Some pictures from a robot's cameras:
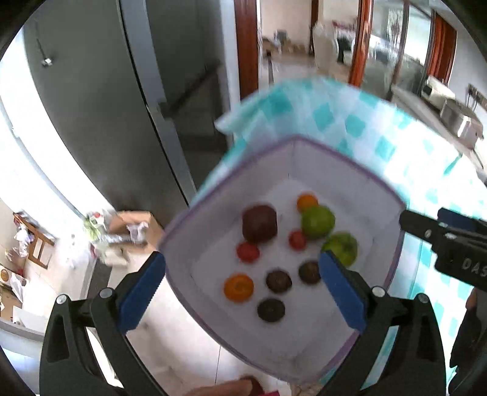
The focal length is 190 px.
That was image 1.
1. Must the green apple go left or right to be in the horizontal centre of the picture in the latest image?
left
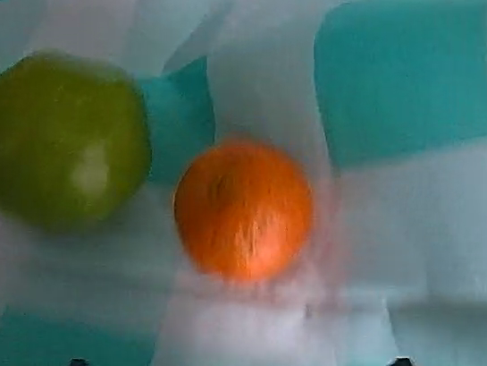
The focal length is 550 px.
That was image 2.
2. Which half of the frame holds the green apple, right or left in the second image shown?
left
